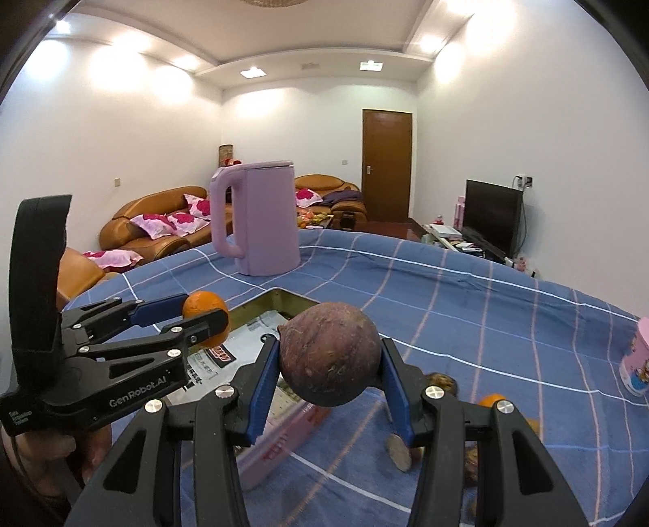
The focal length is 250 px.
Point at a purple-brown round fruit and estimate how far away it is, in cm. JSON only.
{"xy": [329, 352], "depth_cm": 9.3}
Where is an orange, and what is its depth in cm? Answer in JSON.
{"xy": [199, 303], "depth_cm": 17.4}
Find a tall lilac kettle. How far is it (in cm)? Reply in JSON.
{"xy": [264, 226], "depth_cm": 43.7}
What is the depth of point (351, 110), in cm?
355.3
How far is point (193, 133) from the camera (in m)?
3.039
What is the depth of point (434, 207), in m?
3.124
